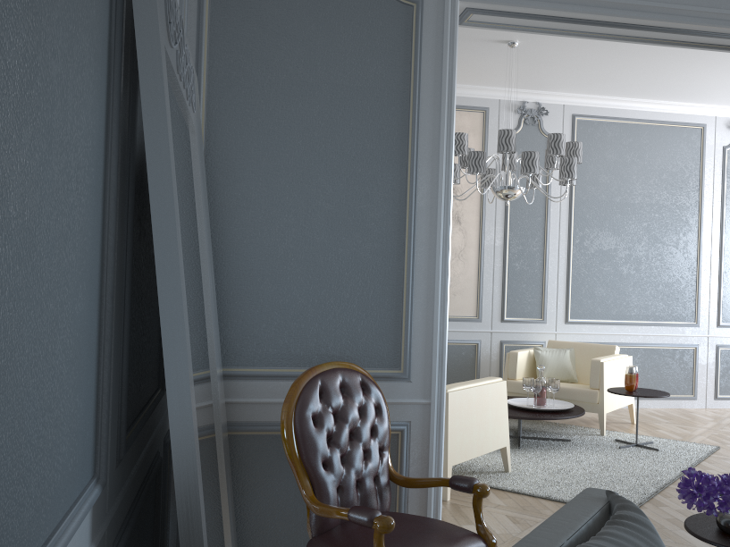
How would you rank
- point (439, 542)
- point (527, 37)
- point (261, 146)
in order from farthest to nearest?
point (527, 37)
point (261, 146)
point (439, 542)

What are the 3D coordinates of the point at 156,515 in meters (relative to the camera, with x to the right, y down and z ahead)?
(-0.62, 0.72, 2.39)

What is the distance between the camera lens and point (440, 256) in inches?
117

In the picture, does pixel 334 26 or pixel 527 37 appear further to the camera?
pixel 527 37

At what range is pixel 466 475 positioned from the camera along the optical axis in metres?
4.47

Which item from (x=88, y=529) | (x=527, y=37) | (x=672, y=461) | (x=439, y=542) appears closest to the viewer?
(x=88, y=529)

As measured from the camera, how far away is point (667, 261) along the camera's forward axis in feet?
23.1

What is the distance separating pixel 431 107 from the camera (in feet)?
9.76

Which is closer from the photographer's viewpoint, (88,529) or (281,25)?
(88,529)

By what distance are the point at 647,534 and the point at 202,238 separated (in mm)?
1608

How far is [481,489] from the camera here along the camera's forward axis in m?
2.59

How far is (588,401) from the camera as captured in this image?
5.74m

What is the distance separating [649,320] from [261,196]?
5.10m

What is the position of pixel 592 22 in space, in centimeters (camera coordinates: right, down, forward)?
(92, -101, 316)

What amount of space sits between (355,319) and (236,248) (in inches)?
19.9

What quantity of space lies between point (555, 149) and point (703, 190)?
2.81 metres

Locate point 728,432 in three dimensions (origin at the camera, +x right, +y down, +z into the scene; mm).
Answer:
(2802, 1222, 6000)

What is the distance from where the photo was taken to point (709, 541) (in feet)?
7.48

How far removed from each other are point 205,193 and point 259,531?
4.05 ft

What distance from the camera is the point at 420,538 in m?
2.45

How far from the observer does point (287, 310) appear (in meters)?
2.91

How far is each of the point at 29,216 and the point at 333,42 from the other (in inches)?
85.6

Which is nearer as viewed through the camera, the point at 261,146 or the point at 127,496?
the point at 127,496
